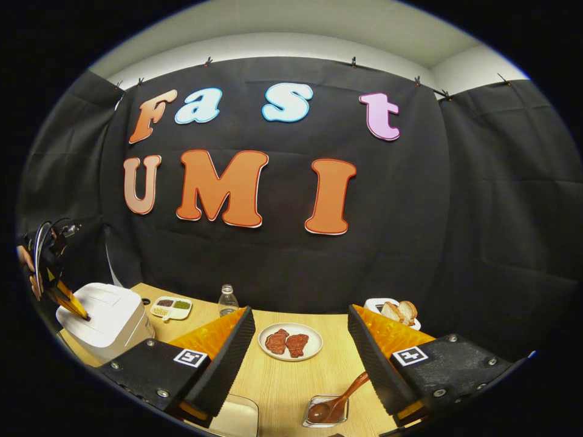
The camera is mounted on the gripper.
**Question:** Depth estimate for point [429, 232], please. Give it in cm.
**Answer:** Approx. 66.6 cm.

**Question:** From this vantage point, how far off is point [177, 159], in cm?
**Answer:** Approx. 64.8 cm.

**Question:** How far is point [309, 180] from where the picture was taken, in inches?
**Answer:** Approx. 25.8 in.

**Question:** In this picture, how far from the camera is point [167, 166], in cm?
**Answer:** Approx. 65.1 cm.

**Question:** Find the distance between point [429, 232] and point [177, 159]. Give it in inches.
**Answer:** Approx. 42.9 in.

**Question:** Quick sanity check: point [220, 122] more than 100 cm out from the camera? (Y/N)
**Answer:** N.

